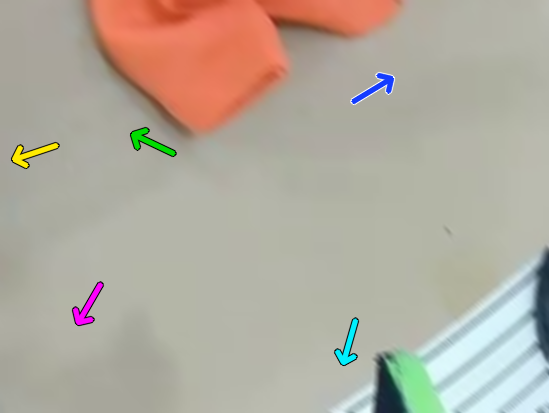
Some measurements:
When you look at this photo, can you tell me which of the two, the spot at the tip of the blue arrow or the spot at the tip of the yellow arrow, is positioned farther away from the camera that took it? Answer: spot at the tip of the blue arrow
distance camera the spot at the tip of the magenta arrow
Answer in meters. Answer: 0.364
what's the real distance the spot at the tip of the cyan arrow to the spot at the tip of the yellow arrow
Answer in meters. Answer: 0.215
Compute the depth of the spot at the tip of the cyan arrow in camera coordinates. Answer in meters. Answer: 0.406
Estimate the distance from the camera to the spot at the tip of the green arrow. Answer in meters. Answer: 0.375
